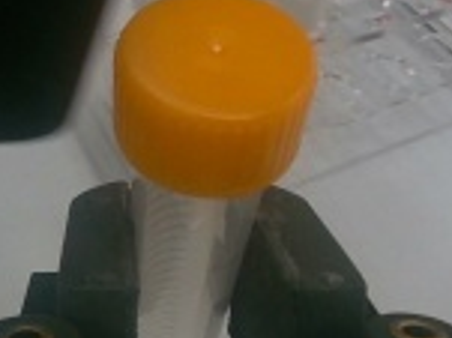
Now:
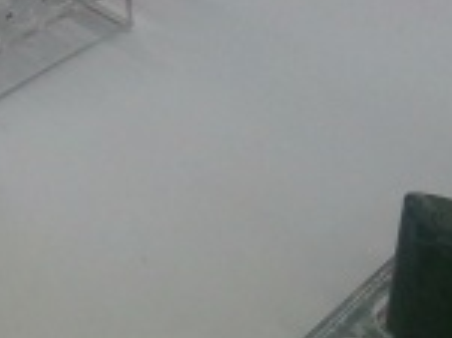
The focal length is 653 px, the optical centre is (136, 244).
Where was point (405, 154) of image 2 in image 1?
out of view
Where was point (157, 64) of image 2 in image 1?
out of view
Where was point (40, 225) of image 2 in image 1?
out of view
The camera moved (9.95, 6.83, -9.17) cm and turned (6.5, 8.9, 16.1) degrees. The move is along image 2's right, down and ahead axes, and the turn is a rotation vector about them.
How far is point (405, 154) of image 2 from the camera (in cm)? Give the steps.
In image 1: out of view, so can't triangulate
Estimated depth ≈ 30.3 cm
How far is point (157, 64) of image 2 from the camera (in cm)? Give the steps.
In image 1: out of view, so can't triangulate
Estimated depth ≈ 36.4 cm
